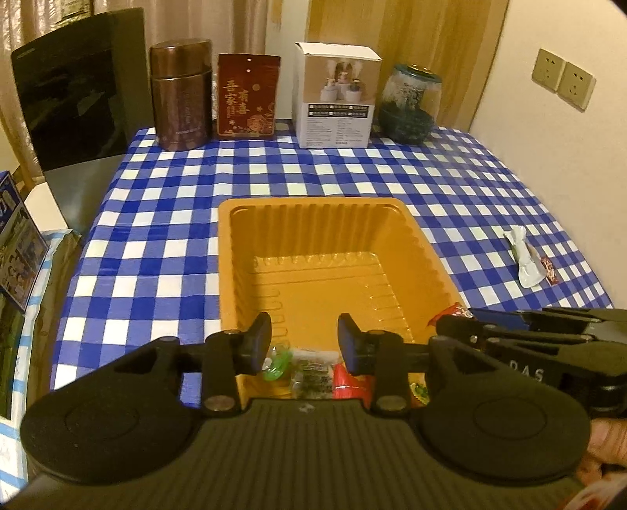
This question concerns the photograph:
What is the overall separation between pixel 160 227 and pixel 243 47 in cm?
119.5

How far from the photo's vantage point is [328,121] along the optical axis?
0.480 m

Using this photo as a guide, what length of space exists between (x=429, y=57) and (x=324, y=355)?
0.668 m

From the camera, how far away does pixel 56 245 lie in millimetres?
614

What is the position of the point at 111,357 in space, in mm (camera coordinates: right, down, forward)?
(-186, 104, 220)

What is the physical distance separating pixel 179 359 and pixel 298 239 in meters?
0.250

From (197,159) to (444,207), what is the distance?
42.0cm

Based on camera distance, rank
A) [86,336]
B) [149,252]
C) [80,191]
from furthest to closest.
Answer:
[80,191] > [149,252] > [86,336]

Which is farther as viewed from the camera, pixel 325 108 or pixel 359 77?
pixel 325 108

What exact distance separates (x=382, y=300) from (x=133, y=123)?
695mm

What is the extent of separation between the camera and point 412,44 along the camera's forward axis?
19.69 inches

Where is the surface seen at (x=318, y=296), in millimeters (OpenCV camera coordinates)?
(13, 51, 306)

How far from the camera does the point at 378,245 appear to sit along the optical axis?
0.350 metres

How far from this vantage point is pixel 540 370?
8.9 centimetres

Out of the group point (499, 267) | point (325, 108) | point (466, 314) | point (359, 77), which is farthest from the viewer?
point (325, 108)

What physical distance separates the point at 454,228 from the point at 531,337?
12.60 inches

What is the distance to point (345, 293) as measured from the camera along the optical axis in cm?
31.2

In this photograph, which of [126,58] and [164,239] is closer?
[164,239]

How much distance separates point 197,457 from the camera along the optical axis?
0.042m

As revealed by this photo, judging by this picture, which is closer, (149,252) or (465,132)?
(149,252)

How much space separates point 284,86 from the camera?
22.30 inches

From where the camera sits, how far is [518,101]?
507mm

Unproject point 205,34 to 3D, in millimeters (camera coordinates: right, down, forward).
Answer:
(-456, -974, 1014)
